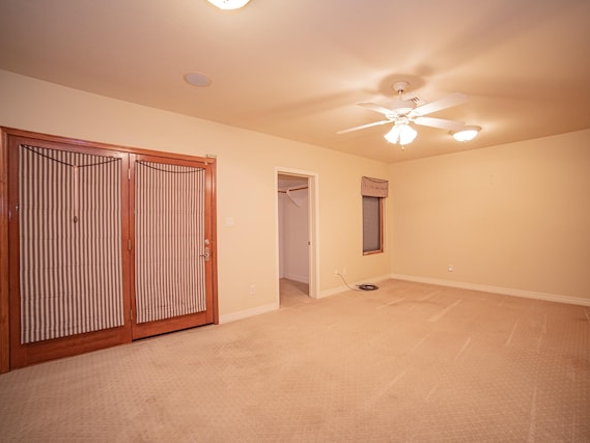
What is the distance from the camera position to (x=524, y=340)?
275 cm

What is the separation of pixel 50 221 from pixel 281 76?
2.47 m

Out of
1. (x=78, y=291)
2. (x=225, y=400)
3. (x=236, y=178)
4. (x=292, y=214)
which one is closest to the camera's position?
(x=225, y=400)

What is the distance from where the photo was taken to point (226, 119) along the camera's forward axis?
341 cm

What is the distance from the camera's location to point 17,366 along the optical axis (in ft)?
8.04

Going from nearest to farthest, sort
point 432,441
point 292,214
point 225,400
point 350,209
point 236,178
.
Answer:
point 432,441 < point 225,400 < point 236,178 < point 350,209 < point 292,214

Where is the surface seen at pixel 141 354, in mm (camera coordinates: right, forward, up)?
(-1491, 2708, -1296)

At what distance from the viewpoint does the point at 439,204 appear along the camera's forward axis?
5309mm

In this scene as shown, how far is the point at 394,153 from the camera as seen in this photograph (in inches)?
199

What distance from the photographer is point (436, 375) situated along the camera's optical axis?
2196mm

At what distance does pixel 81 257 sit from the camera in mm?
2713

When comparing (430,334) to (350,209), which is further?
(350,209)

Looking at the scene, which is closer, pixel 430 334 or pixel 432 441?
pixel 432 441

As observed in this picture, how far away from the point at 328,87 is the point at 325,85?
5 cm

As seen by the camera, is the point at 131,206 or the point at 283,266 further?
the point at 283,266

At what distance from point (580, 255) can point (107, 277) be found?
623cm

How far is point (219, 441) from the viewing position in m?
1.60

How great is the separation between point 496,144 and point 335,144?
2.80 m

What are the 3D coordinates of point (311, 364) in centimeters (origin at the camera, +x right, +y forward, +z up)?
(16, 242, -128)

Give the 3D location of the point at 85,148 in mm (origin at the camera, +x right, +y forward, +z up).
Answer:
(-2033, 2725, 709)

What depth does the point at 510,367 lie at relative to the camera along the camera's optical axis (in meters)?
2.26

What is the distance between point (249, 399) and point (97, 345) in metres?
1.87

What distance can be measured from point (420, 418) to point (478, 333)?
1.77 m
